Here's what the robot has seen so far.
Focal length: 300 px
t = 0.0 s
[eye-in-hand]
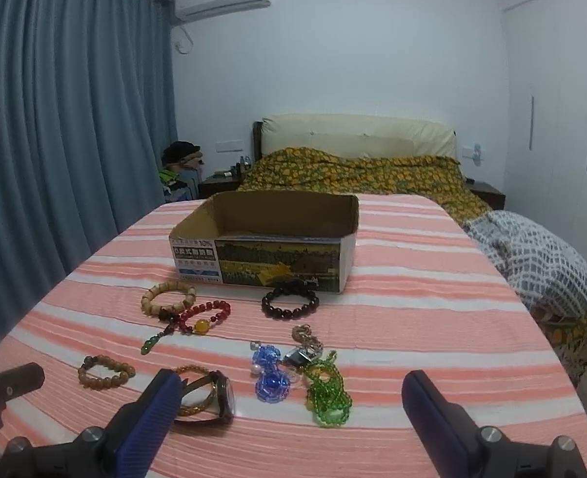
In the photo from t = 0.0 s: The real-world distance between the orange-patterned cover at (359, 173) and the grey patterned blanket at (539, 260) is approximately 168 cm.
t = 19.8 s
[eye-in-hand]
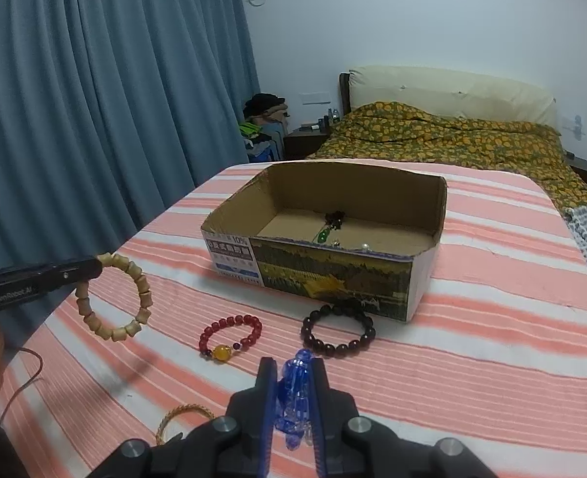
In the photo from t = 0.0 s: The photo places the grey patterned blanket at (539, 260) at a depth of 64 cm.
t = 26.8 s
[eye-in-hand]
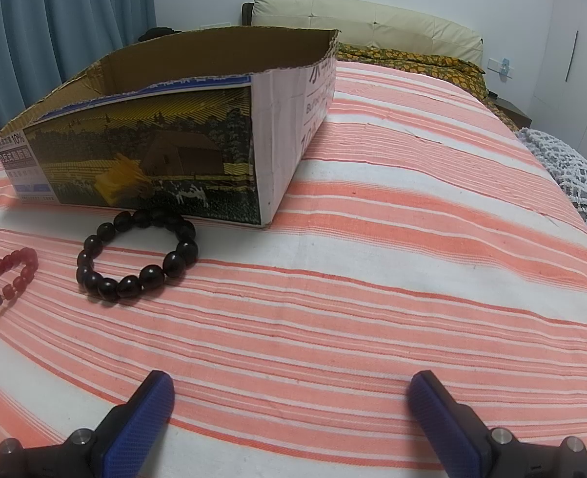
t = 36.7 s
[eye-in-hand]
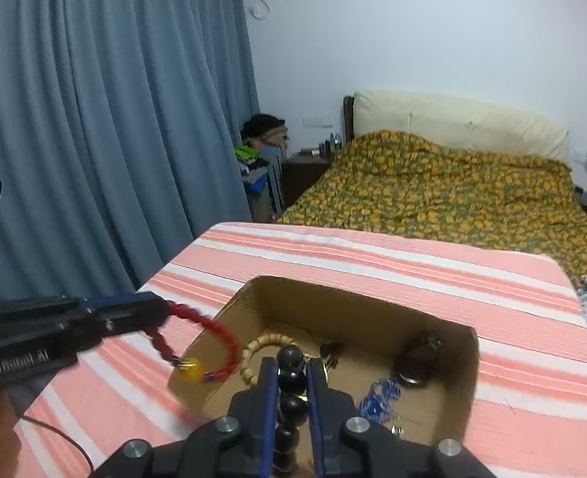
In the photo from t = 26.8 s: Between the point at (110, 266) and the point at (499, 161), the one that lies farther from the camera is the point at (499, 161).
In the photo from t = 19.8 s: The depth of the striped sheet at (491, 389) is 21 cm.
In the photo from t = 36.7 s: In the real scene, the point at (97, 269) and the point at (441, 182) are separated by 195 cm, point to point.
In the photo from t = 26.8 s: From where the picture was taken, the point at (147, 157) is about 15 cm away.
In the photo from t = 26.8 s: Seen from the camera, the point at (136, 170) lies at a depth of 16 cm.
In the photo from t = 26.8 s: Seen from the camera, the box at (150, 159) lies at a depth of 15 cm.
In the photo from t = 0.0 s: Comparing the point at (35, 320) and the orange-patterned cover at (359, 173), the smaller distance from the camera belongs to the point at (35, 320).
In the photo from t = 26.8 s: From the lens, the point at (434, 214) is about 18 cm away.
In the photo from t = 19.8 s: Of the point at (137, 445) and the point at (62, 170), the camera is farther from the point at (62, 170).
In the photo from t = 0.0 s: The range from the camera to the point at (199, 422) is 22 cm.
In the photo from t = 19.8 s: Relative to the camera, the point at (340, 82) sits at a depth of 224 cm.
